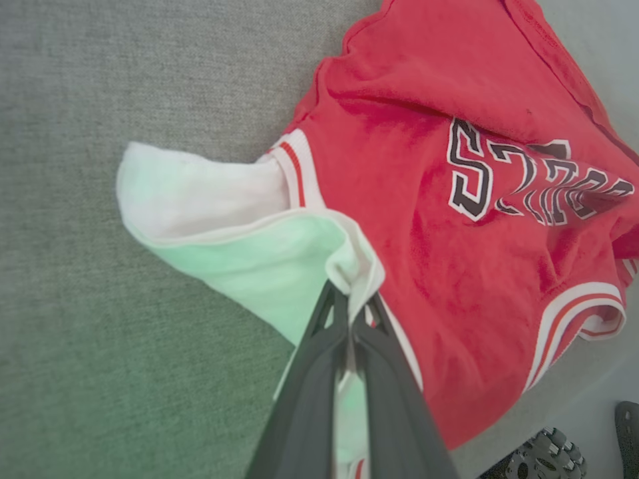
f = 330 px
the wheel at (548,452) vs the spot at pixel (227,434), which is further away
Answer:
My answer is the wheel at (548,452).
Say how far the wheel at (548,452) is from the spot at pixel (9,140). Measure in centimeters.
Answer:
Roughly 66.8 centimeters in a straight line.
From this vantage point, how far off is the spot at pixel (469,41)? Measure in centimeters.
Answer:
About 19.5 centimeters from the camera.
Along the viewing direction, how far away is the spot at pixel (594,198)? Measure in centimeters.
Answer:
20.1 centimeters or so.
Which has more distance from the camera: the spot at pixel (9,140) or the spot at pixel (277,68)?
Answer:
The spot at pixel (277,68), I'd say.
